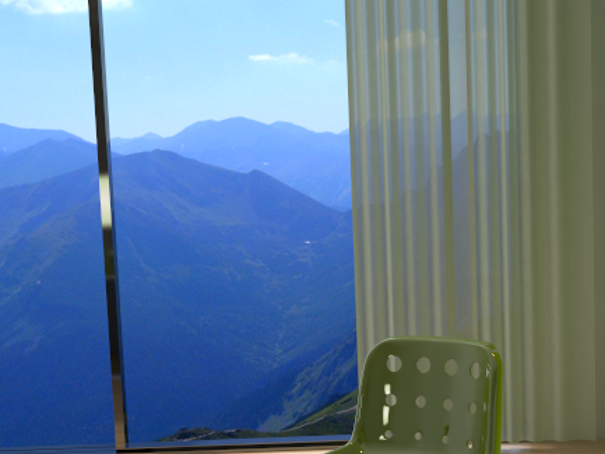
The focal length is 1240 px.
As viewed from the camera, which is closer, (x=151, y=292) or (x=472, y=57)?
(x=472, y=57)

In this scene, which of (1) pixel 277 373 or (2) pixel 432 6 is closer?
(2) pixel 432 6

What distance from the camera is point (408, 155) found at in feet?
17.4

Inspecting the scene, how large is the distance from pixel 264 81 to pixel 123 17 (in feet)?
4.66

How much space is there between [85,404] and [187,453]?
6.36 metres

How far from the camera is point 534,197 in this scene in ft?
17.4

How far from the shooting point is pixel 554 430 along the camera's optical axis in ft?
17.6

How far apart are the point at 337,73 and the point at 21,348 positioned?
3891mm

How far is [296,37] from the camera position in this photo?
38.0 ft

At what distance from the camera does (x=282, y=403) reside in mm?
11746

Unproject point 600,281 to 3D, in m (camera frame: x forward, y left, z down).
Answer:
(5.46, -1.30, 0.24)

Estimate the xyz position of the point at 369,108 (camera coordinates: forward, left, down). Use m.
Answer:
(5.28, -0.28, -0.50)

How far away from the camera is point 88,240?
11.6 m

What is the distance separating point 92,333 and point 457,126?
22.9ft

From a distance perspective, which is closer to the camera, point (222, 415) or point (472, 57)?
point (472, 57)

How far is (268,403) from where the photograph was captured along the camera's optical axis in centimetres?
1175

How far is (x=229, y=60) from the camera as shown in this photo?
11591 millimetres

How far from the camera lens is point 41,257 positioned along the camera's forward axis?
11.5 metres

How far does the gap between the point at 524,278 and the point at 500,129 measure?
65cm

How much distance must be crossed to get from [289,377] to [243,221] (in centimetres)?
155

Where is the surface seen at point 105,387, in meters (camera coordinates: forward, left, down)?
(11.64, 1.87, 1.52)
